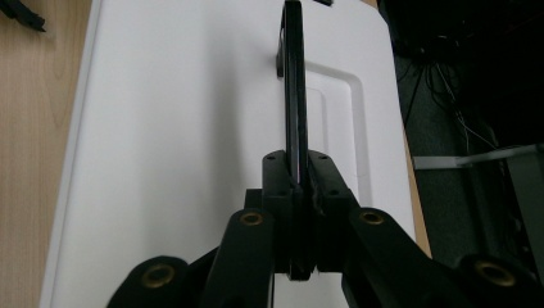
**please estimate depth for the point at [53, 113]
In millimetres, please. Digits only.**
258

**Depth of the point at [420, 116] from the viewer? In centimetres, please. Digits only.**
145.3

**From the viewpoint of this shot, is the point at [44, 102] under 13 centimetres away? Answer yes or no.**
No.

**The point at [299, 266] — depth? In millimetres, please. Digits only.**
86

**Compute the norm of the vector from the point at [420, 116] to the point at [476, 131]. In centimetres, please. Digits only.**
49.7

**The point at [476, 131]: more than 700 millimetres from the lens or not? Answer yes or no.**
Yes.

